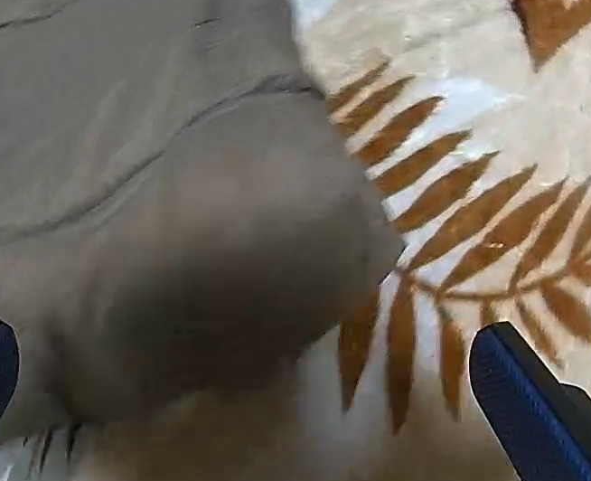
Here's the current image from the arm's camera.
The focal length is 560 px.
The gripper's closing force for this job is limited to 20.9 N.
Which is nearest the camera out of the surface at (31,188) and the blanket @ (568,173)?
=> The surface at (31,188)
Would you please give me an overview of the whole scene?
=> A grey-brown piece of fabric with creases or seams lies over a cream-coloured fabric printed with brown leaves. Dark blue and black gripper fingers show at the left and right edges. Parts of the picture look blurry.
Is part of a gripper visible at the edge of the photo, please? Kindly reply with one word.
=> Yes
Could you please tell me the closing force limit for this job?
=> 20.9 N
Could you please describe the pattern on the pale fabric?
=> It has a brown leaf pattern, with slender leaflets arranged along a curved stem.
